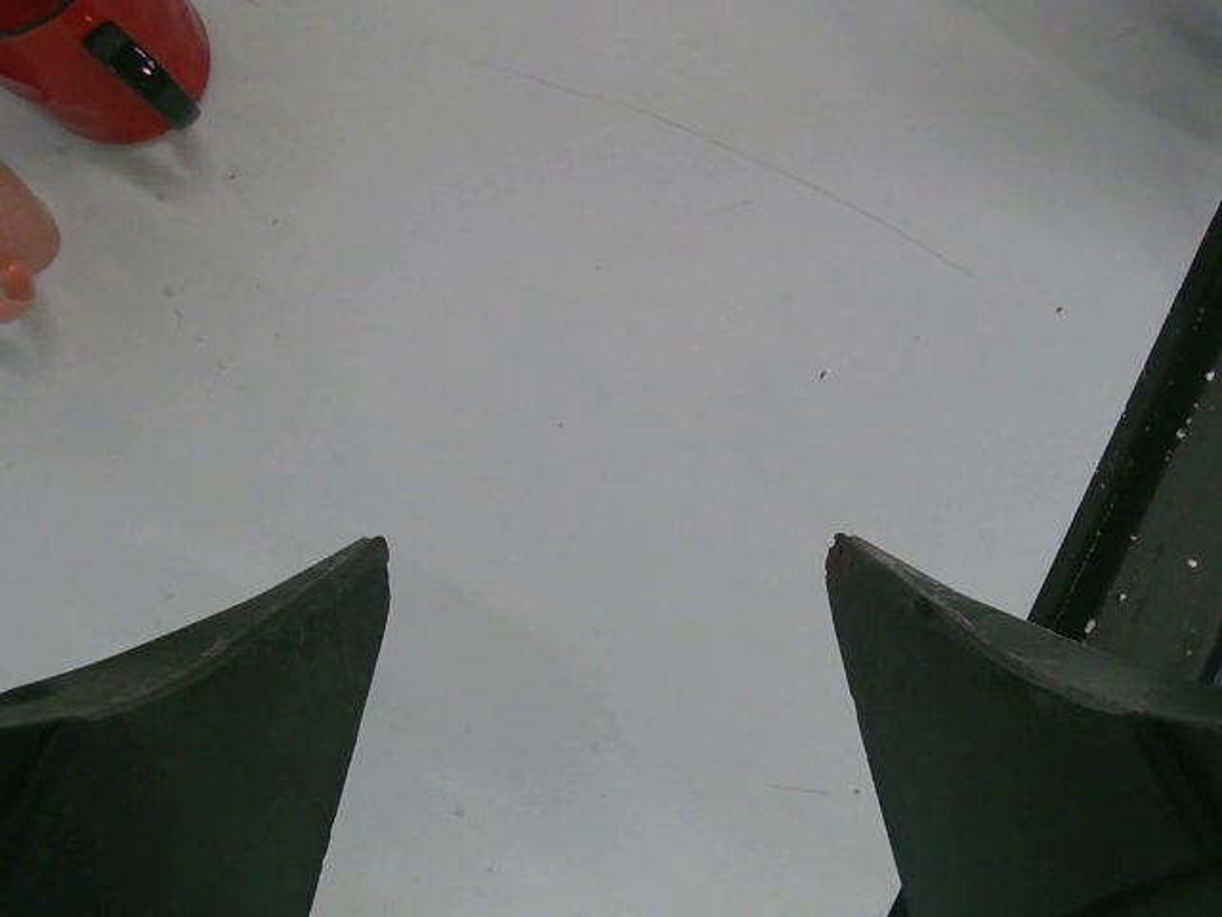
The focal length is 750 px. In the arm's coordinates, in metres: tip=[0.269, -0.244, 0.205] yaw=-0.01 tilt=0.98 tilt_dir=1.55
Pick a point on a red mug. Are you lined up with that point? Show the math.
Red mug: at (121, 67)
Where the gripper would land if lowered vertically: (607, 545)
Offset right in the picture ~ -0.182 m
Offset up in the picture ~ 0.180 m
Picture right, in the arm's axes = (cos(yaw), sin(yaw)) = (cos(-0.01), sin(-0.01)) = (1.000, -0.010)
Picture up, in the arm's axes = (-sin(yaw), cos(yaw)) = (0.010, 1.000)
Move = offset right * picture right + offset up * picture up = -0.182 * (1.000, -0.010) + 0.180 * (0.010, 1.000) = (-0.180, 0.182) m
Goal = tip + move = (0.269, -0.244) + (-0.180, 0.182) = (0.089, -0.062) m
Length of the move = sqrt((-0.180)**2 + 0.182**2) = 0.256 m
Lined up (within 0.02 m)? 0.256 >= 0.02, so no
